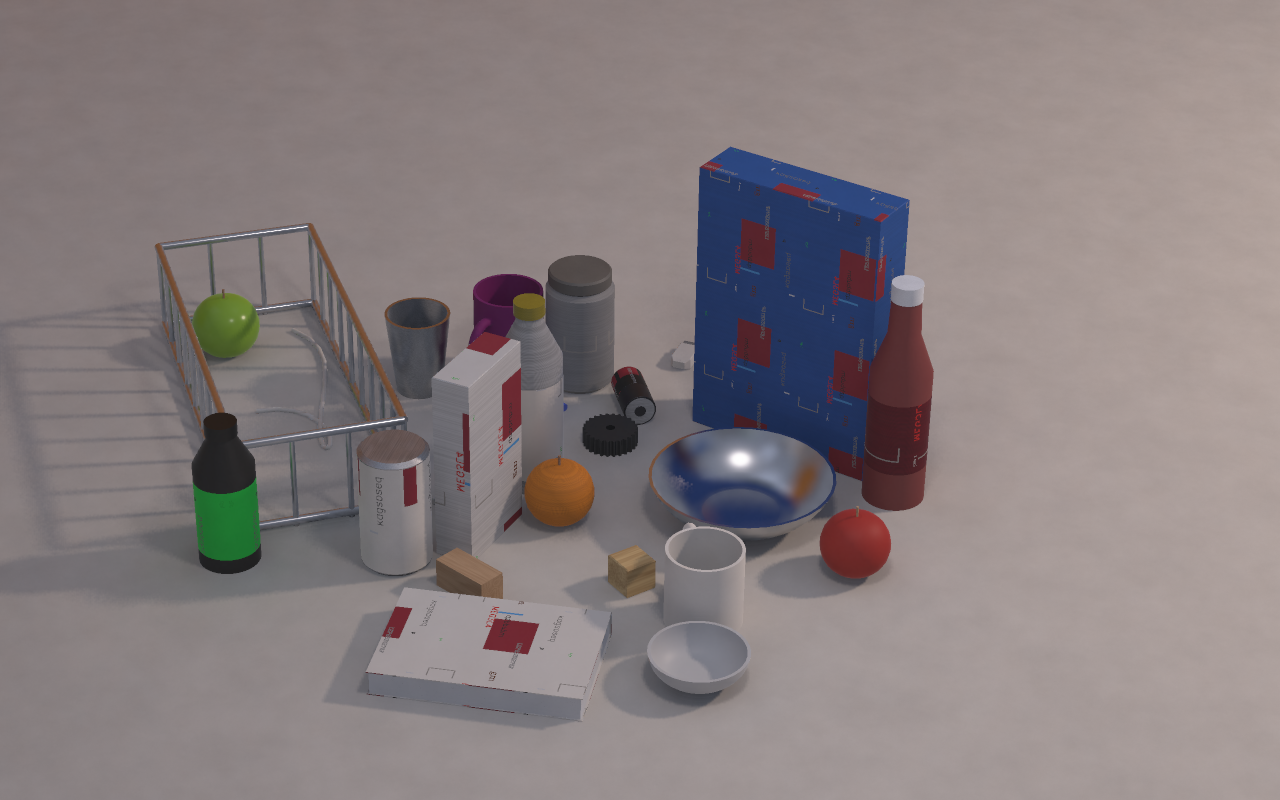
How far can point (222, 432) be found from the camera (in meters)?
2.436

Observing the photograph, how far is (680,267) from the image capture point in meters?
3.019

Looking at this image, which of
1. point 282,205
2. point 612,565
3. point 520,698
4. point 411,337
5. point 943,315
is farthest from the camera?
point 282,205

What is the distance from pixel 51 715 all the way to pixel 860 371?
81.5 centimetres

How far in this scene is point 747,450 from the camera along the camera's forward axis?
8.682ft

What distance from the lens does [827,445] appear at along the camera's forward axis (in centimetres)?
265.3

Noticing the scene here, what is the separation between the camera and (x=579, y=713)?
2.316 meters

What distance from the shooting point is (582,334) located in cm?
273.9

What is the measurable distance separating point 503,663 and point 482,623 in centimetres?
6.2

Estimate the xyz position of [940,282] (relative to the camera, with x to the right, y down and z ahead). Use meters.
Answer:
(0.330, -0.129, 2.998)

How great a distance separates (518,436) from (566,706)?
323 mm

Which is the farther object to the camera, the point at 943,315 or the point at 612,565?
the point at 943,315

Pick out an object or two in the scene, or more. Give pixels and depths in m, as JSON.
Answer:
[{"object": "block", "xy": [468, 575], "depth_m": 2.452}, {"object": "cup", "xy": [417, 343], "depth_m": 2.726}]

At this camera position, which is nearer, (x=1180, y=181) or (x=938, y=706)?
(x=938, y=706)

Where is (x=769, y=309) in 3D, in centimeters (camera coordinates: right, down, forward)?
(12.4, -8.7, 262.0)

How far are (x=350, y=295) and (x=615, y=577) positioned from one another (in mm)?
620

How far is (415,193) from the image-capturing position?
316.5 centimetres

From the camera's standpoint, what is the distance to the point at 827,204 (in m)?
2.529
